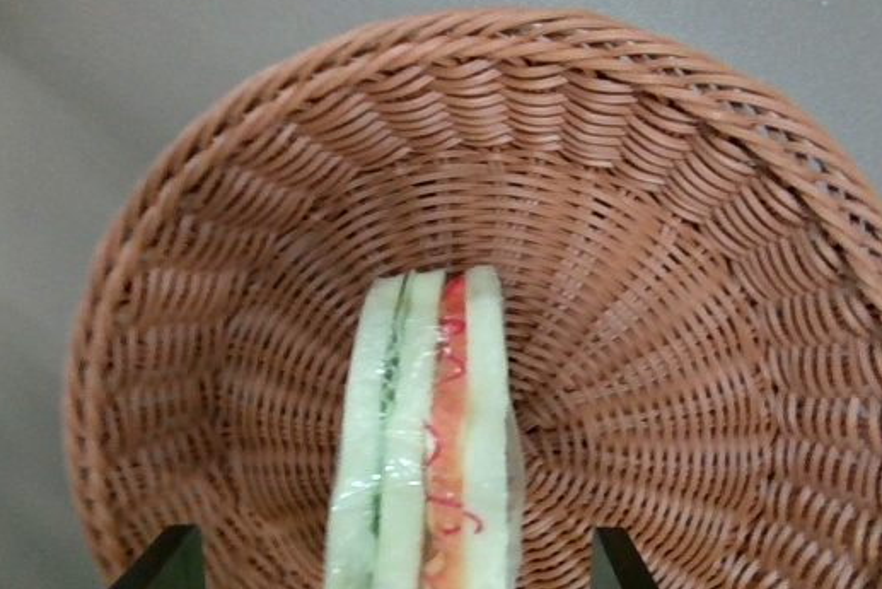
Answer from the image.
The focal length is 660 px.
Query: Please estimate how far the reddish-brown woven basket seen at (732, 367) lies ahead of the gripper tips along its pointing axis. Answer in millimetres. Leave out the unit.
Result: 84
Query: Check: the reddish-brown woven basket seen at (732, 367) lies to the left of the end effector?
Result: No
